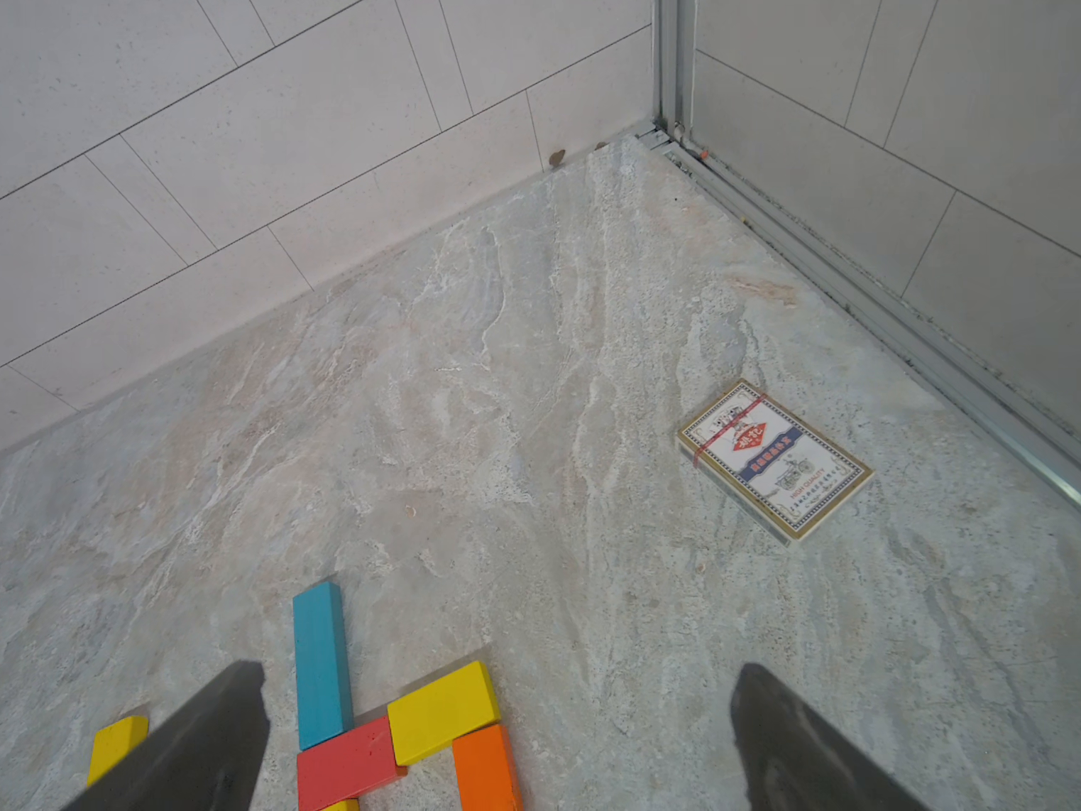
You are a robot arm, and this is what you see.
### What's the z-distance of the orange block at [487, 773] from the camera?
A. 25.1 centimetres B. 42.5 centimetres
A

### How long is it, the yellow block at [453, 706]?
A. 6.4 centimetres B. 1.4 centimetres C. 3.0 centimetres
A

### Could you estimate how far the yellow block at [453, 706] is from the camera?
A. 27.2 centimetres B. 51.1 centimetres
A

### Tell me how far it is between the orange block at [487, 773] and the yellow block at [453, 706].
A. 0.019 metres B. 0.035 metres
B

